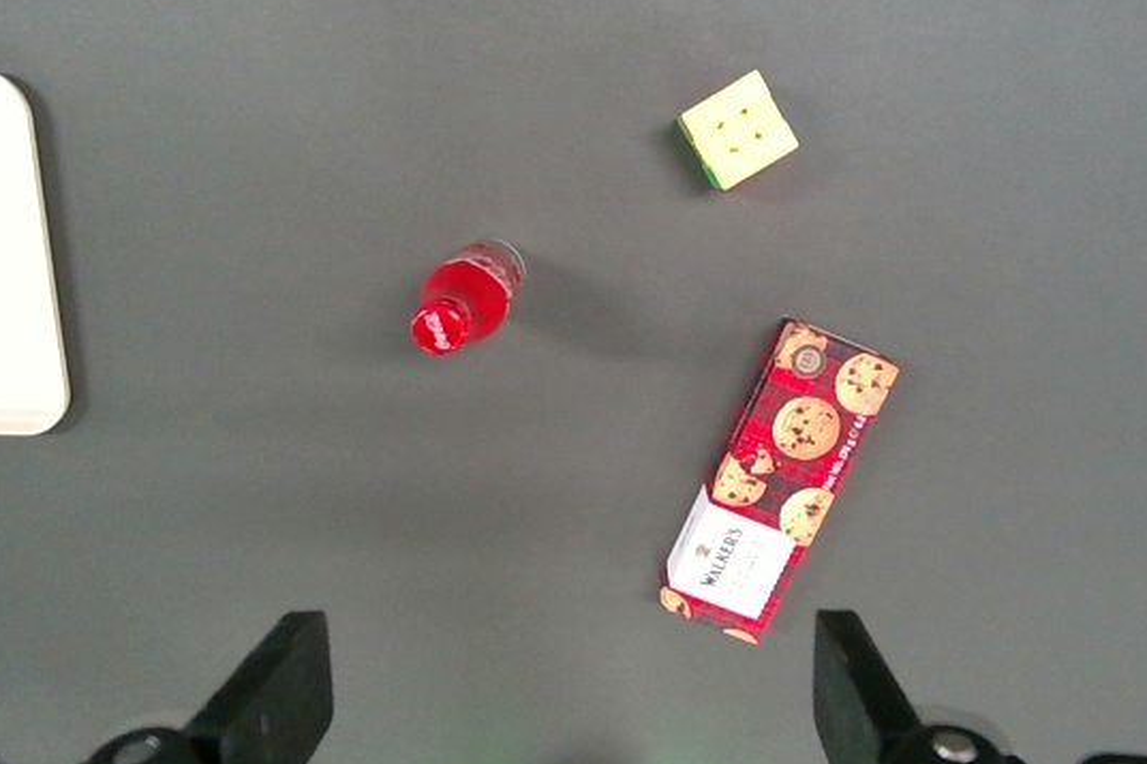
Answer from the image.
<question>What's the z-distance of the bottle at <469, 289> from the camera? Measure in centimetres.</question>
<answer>47.1</answer>
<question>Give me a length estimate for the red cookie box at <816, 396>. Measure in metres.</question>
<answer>0.238</answer>
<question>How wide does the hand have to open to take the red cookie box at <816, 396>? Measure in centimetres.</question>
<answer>8.7</answer>
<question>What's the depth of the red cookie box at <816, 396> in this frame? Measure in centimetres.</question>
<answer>58.9</answer>
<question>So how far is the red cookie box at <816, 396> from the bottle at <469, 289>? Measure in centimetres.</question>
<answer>26.4</answer>
